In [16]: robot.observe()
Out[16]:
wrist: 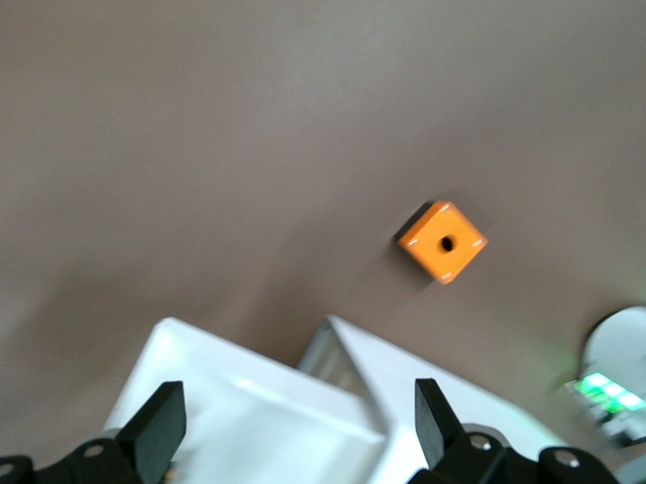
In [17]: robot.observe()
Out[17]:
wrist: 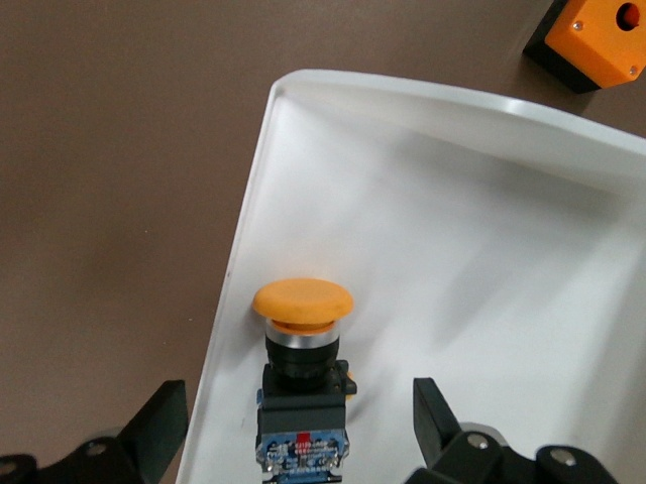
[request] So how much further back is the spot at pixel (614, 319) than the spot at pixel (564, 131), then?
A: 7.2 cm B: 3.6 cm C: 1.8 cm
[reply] A
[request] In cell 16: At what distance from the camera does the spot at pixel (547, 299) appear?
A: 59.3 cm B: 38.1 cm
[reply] A
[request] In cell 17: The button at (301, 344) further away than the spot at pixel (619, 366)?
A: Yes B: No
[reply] B
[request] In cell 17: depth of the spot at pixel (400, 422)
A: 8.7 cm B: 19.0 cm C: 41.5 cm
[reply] B
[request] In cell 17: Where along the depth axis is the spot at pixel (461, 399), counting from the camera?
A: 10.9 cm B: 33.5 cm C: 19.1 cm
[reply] C
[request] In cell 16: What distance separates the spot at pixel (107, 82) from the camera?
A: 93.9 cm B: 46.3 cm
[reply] B
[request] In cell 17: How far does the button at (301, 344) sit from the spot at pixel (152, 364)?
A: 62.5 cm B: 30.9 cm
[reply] B
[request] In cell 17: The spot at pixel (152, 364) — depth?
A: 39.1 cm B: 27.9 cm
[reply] A
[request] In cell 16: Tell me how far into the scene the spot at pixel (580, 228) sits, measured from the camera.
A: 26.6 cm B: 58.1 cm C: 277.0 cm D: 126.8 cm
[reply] B
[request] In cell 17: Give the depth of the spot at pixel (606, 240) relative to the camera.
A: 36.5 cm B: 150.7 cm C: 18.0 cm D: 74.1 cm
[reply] C
